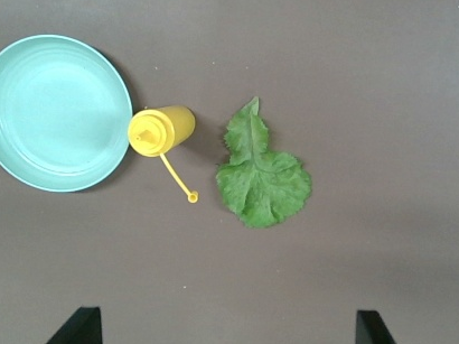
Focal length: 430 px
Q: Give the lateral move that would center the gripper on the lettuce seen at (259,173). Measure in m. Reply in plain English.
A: The left/right displacement of the lettuce seen at (259,173) relative to the tool tip is 0.012 m right.
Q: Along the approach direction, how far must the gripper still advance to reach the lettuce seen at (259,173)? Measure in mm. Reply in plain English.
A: Counting only the direction the gripper points, the lettuce seen at (259,173) is ahead of the jaw tips by 406 mm.
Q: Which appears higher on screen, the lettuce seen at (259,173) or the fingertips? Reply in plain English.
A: In the 2D image, the lettuce seen at (259,173) appears higher than the fingertips.
